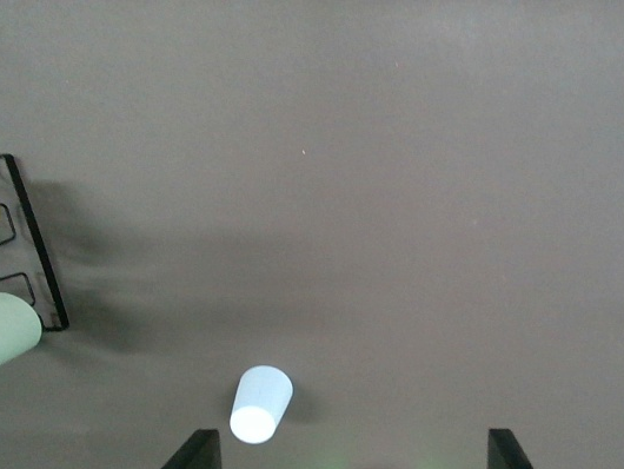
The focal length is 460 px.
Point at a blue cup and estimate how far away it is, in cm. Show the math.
Position in the image: (260, 404)
Endpoints: (247, 443), (272, 367)
Size in pixels = √((272 − 247)² + (443 − 367)²) = 80 px
Real size ≈ 10.7 cm
Distance = focal length × real size ÷ size in pixels = 460 × 10.7 ÷ 80 = 61.5 cm
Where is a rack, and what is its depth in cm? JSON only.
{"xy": [32, 253], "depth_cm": 57.1}
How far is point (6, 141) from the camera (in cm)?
52.0
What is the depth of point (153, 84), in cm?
50.0
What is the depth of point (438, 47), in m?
0.49
